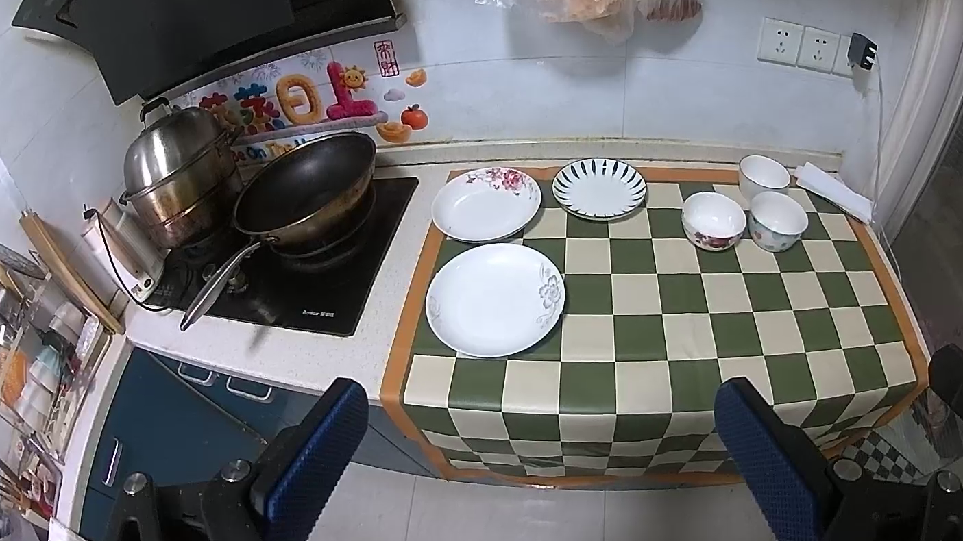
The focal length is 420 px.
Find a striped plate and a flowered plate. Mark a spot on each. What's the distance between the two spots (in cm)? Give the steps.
Striped plate: at (592, 189), depth ≈ 80.6 cm
Flowered plate: at (493, 300), depth ≈ 64.2 cm
Gap across the image ≈ 26.3 cm
Depth gap = 80.6 - 64.2 = 16.4 cm
Distance = √(gap across the image² + depth gap²) = √(26.3² + 16.4²) = 31.0 cm
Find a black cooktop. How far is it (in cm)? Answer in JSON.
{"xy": [288, 294], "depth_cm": 67.3}
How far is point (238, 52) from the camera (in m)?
0.615
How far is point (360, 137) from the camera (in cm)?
74.4
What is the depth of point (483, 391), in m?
0.540
